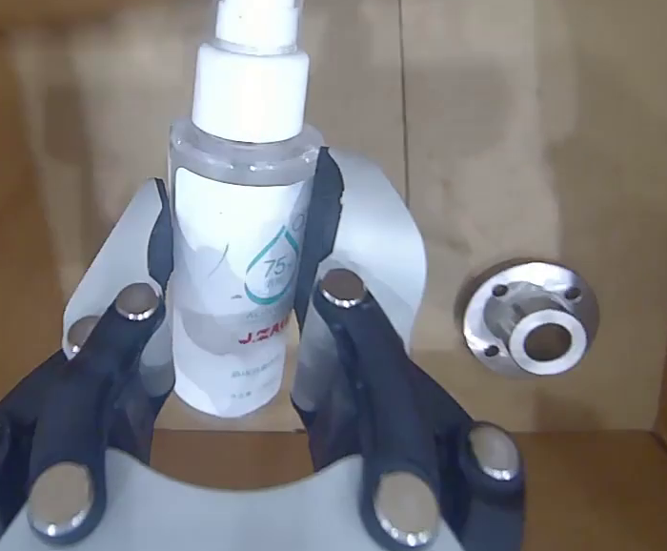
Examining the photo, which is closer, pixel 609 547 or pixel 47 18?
pixel 47 18

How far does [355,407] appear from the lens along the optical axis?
78mm

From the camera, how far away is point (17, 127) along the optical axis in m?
0.189

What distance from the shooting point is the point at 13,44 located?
17.6 centimetres

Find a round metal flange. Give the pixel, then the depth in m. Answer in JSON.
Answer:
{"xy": [530, 319], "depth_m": 0.205}

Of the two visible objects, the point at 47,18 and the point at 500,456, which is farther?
the point at 47,18

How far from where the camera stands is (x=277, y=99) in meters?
0.099

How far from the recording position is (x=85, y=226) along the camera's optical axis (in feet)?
0.705

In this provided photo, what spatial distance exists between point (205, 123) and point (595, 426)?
0.769 feet

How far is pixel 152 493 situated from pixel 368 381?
0.035 meters

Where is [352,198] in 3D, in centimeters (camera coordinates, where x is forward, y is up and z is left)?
(10.6, 1.7, -0.3)

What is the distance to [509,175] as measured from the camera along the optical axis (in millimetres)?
204

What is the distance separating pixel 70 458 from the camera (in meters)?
0.061

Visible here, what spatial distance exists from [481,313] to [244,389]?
0.410 ft

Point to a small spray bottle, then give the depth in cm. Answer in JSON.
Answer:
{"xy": [248, 83], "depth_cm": 9.4}

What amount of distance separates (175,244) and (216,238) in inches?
0.55

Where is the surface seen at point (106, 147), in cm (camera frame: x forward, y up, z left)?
(19.8, 5.9, 11.0)

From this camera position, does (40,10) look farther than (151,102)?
No

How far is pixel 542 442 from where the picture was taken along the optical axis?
0.242m
